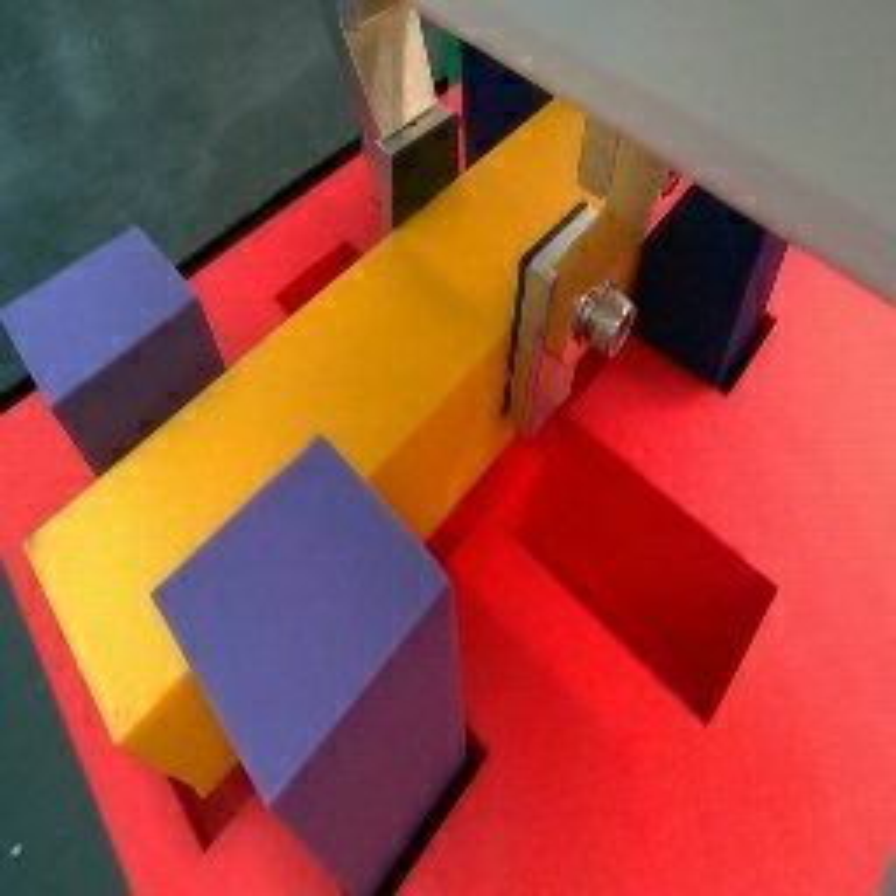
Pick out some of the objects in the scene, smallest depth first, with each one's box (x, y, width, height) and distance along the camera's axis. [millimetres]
purple block: [154, 441, 312, 451], 71 mm
purple block: [4, 228, 220, 244], 103 mm
dark blue block: [634, 186, 154, 202], 143 mm
red board with slots: [0, 161, 896, 735], 154 mm
dark blue block: [462, 42, 88, 122], 173 mm

